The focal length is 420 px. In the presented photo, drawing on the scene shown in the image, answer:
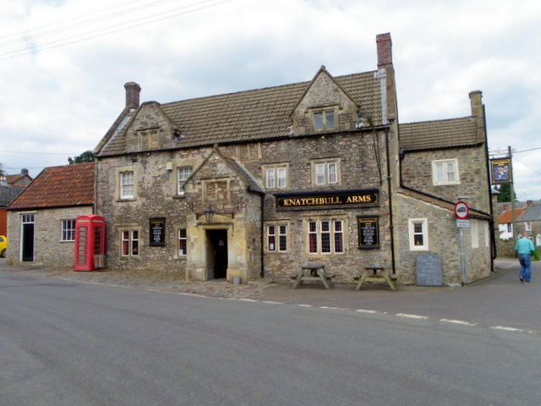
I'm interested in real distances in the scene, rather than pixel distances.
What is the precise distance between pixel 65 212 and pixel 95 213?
96.4 inches

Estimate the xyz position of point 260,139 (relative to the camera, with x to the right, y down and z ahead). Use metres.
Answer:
(-0.49, -3.20, 21.08)

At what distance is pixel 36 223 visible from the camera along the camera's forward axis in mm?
26250

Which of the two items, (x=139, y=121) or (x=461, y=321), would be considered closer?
(x=461, y=321)

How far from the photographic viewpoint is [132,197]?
2366 centimetres

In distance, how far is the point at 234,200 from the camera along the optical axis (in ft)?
62.5

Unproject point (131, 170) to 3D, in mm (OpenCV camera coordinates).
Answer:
(-7875, -1843, 23828)

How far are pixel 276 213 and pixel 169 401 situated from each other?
15.7 m

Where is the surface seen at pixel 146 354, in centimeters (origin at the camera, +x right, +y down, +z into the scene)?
(-205, 252, 698)

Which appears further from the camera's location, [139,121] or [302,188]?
[139,121]

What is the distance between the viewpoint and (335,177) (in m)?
19.9

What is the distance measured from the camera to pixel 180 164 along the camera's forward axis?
2269 cm

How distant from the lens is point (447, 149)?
24641 millimetres

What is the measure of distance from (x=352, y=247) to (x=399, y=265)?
85.0 inches

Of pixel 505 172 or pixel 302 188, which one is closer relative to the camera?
pixel 302 188

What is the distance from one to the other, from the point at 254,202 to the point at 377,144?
20.6 feet

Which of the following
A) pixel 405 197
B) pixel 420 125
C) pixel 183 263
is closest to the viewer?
pixel 405 197

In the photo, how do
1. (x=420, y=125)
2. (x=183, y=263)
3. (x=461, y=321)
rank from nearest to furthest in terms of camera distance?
1. (x=461, y=321)
2. (x=183, y=263)
3. (x=420, y=125)

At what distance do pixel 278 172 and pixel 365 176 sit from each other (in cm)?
427

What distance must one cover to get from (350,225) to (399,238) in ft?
7.32

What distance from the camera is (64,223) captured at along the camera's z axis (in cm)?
2561

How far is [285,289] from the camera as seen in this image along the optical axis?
1694 centimetres

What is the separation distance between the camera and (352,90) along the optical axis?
21281 mm
